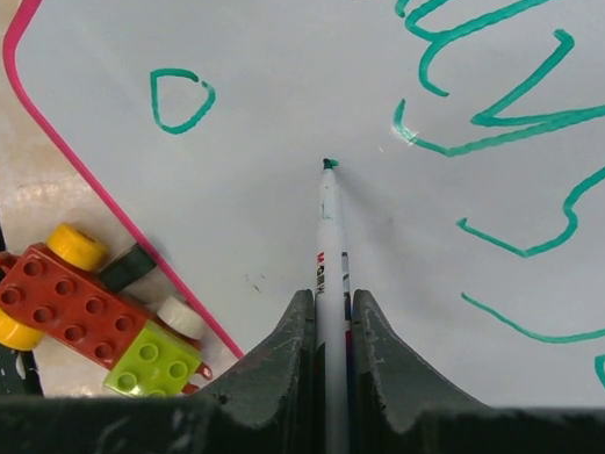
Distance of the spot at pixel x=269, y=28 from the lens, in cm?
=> 17.0 centimetres
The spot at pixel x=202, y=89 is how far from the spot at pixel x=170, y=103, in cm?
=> 1.9 centimetres
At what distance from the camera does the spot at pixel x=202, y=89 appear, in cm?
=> 19.6 centimetres
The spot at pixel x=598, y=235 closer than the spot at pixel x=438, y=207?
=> Yep
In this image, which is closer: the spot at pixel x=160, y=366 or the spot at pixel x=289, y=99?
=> The spot at pixel x=289, y=99
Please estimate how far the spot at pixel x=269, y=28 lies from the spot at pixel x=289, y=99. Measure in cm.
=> 2.4 centimetres
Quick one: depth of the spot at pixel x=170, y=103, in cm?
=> 20.7 centimetres
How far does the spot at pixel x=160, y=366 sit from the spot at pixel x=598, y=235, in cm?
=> 19.5 centimetres
